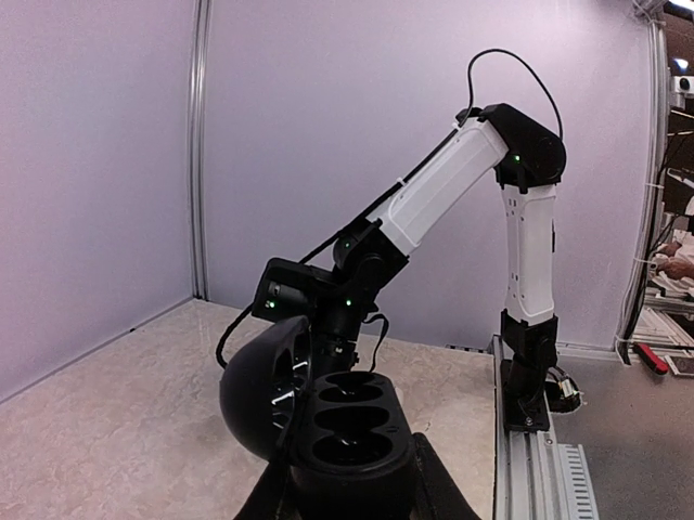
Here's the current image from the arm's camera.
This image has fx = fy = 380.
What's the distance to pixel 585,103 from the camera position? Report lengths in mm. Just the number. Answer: 597
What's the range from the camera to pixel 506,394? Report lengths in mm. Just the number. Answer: 548
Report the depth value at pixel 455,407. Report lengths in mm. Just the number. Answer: 537
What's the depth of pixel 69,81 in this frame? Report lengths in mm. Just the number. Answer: 507
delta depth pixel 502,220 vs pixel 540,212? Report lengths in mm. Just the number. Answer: 269
